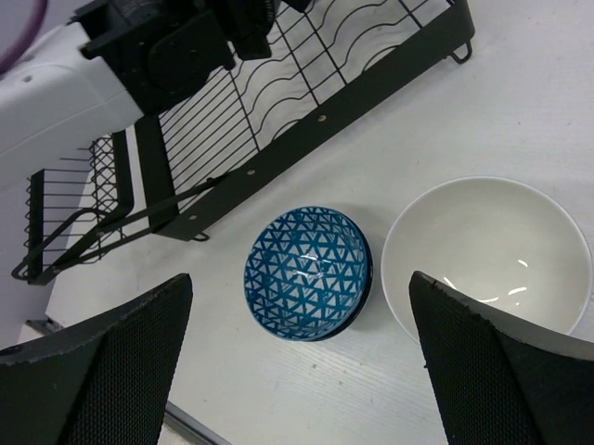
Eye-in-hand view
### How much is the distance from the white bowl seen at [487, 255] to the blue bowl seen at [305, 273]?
Approx. 162 mm

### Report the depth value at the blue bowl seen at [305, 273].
Approx. 358 mm

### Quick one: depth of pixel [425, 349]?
Approx. 130 mm

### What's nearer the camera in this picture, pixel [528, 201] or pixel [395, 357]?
Pixel [528, 201]

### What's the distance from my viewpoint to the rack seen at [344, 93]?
Approx. 335 mm

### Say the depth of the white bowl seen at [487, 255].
Approx. 293 mm

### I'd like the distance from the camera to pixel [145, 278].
Approx. 540 mm

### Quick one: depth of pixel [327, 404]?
Approx. 344 mm

